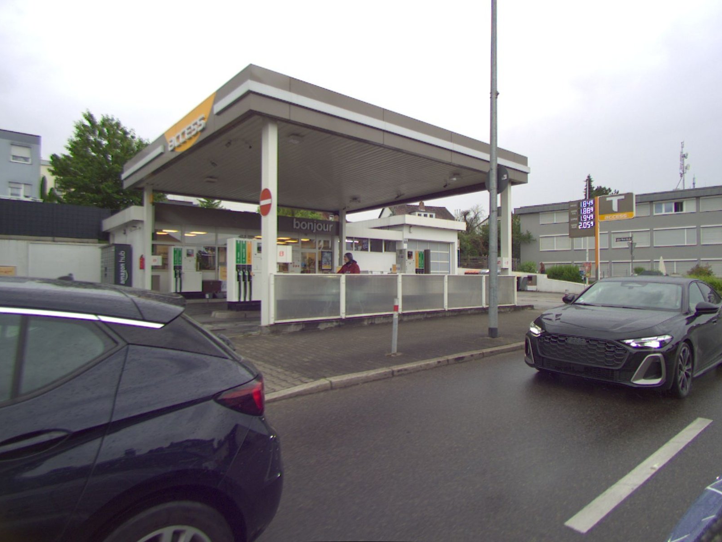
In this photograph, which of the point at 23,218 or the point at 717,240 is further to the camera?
the point at 717,240

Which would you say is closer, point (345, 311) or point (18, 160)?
point (345, 311)

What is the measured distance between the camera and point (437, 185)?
17691 millimetres

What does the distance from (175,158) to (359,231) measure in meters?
12.3

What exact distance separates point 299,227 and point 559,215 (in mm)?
42598

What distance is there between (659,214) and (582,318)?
50.9 meters

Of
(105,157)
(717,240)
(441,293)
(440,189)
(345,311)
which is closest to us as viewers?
(345,311)

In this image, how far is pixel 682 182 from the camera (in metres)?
49.4

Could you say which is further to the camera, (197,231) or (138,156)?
(197,231)

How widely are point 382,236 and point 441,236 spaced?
4897mm

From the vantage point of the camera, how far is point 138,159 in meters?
15.2

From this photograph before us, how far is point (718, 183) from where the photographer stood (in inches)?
1735

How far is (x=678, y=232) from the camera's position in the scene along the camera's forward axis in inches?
1816

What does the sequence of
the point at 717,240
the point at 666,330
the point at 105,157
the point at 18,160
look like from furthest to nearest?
the point at 717,240
the point at 18,160
the point at 105,157
the point at 666,330

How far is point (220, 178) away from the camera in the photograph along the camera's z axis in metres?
15.9

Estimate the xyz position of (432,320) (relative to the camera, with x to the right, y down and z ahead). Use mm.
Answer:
(1901, 1244, 11794)

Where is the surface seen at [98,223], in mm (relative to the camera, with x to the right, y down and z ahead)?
(-12389, -2159, 21107)

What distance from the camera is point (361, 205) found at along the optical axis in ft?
71.9

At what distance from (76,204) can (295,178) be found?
15.0 metres

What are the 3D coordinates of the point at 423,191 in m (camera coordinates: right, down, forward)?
(2.62, -3.21, 18.78)

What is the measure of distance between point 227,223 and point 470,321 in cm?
1162

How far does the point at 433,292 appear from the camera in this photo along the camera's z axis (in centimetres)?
1259

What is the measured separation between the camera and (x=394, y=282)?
11.6m
